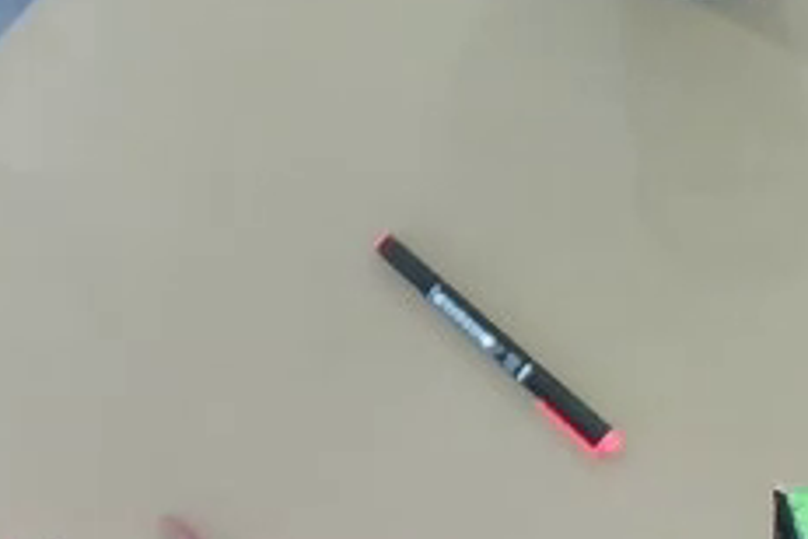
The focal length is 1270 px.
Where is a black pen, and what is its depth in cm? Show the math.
Location: (547, 390)
Endpoints: (383, 239), (613, 453)
Apparent size = sqrt((613 - 383)**2 + (453 - 239)**2) = 314 px
True size ~ 13.5 cm
Distance = focal length * true size / apparent size = 1270 * 13.5 / 314 = 54.6 cm
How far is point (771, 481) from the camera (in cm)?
50.9
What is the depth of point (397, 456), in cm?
52.3
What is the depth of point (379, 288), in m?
0.55
